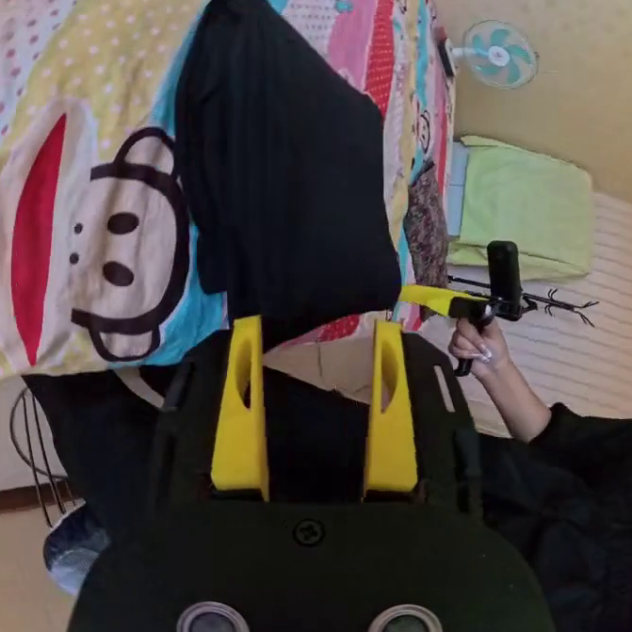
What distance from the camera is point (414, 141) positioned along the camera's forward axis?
572 millimetres

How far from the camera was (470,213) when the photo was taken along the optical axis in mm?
1565

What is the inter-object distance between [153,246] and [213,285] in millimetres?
58

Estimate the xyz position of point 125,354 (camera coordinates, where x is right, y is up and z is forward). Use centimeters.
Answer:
(-14.1, -2.7, 16.6)

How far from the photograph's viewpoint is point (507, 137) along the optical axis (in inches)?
50.44

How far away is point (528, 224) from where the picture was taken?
136.7cm

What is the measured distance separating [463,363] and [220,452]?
1.304 feet

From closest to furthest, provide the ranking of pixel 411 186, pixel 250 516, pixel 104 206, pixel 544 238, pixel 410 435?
pixel 250 516, pixel 410 435, pixel 104 206, pixel 411 186, pixel 544 238

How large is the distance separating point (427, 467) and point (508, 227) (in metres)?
1.98

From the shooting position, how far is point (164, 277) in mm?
173

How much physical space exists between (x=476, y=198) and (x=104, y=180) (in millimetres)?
2007

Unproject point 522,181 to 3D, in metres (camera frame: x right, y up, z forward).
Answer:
(1.382, 0.929, 1.332)

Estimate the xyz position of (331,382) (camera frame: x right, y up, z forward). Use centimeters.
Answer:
(9.5, -42.5, 165.6)

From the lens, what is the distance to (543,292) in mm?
1501

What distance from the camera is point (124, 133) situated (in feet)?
0.40

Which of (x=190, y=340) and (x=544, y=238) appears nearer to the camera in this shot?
(x=190, y=340)

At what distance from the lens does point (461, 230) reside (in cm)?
160.1

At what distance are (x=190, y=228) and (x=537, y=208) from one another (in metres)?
2.04

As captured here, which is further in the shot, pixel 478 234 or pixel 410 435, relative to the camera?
pixel 478 234

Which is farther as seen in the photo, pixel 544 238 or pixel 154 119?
pixel 544 238

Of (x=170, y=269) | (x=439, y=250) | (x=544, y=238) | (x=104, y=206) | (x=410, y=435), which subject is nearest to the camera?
(x=410, y=435)

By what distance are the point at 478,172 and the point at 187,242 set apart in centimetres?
203.1

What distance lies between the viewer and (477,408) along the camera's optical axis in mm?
1965
